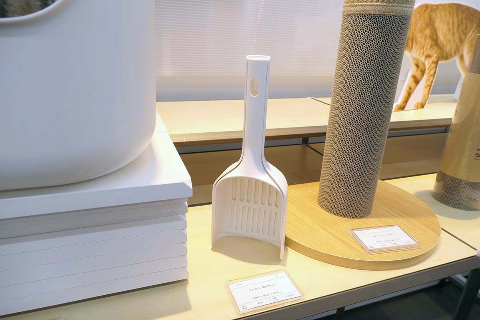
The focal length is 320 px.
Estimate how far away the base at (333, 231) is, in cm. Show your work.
Endpoints: (285, 225), (440, 225)
True span ≈ 32.1 cm
Span in pixels = 440 − 285 = 155 px
Depth = focal length × true span ÷ span in pixels = 320 × 32.1 ÷ 155 = 66.3 cm
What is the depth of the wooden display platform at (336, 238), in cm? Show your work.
Endpoints: (286, 224), (440, 225)
True span ≈ 32.1 cm
Span in pixels = √((440 − 286)² + (225 − 224)²) = 154 px
Depth = focal length × true span ÷ span in pixels = 320 × 32.1 ÷ 154 = 66.7 cm
